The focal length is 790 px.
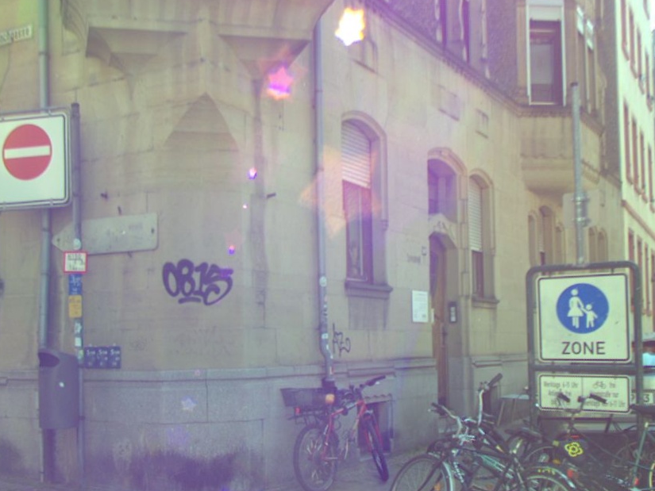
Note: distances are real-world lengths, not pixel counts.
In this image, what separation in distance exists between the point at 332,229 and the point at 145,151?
241 cm

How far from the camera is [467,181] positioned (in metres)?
12.6

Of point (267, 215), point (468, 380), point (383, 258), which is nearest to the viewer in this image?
point (267, 215)

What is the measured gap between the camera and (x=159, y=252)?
7.05m

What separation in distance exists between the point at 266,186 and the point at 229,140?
2.04 feet

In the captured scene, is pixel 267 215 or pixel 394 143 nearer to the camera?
pixel 267 215

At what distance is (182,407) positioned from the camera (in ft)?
22.3

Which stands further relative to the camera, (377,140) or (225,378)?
(377,140)

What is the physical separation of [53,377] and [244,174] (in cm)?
251

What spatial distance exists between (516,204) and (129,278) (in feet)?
29.9

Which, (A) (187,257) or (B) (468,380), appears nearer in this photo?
(A) (187,257)

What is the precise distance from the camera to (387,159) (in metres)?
10.2

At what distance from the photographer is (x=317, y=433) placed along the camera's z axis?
7.56 metres

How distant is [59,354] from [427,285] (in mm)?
5545

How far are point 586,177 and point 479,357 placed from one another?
5.29 metres

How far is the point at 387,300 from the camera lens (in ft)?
32.3

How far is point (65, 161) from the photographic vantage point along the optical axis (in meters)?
7.29

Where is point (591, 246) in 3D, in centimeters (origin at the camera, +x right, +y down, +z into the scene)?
(611, 7, 1998)

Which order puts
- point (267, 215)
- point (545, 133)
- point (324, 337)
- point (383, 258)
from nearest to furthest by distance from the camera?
point (267, 215)
point (324, 337)
point (383, 258)
point (545, 133)

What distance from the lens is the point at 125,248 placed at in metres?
7.16

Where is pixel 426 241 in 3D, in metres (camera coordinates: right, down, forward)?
(1.29, -0.03, 11.02)

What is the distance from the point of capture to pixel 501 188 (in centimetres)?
1399

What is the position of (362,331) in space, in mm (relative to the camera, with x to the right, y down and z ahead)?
(383, 951, 9163)
